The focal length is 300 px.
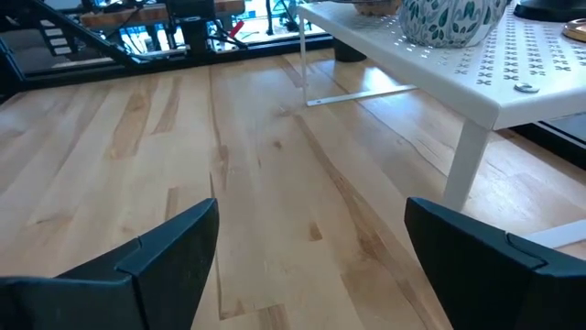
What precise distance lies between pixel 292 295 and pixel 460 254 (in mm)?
149

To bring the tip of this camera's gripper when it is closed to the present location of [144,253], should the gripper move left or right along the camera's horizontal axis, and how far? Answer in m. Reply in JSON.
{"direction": "left", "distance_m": 0.044}

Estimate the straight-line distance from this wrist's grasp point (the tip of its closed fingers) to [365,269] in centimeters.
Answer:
13.1

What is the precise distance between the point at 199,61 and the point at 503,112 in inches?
23.54

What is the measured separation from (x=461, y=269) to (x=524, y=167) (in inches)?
11.54

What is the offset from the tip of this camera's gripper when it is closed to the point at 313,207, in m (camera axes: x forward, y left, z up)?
(0.163, -0.010, -0.019)

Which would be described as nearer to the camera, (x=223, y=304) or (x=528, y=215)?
(x=223, y=304)

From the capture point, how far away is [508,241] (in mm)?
71

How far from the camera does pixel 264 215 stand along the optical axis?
0.27 metres

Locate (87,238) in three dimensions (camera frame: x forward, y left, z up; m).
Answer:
(0.256, 0.176, -0.063)

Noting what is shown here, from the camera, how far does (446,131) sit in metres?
0.36

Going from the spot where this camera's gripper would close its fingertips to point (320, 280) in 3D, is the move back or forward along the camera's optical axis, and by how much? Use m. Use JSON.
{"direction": "forward", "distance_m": 0.104}

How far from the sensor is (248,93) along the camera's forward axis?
19.47 inches

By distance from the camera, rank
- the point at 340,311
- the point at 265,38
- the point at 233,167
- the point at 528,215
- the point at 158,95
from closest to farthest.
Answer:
the point at 340,311 < the point at 528,215 < the point at 233,167 < the point at 158,95 < the point at 265,38

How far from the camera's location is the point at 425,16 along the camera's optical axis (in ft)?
0.61

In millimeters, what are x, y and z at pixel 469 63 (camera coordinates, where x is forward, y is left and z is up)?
(165, -99, 57)

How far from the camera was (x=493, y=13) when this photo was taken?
0.583ft

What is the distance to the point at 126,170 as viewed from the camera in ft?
1.10

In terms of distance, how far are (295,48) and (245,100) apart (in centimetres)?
26.0

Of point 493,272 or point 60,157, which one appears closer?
point 493,272

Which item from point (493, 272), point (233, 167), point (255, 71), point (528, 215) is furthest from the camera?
point (255, 71)

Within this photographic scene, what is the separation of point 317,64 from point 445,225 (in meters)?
0.55

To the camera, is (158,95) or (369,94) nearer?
(369,94)

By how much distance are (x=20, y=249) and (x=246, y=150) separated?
0.732 feet

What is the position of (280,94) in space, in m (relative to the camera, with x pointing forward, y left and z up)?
(0.480, 0.017, 0.113)

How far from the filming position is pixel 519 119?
0.13 metres

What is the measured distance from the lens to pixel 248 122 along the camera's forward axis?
41.1 centimetres
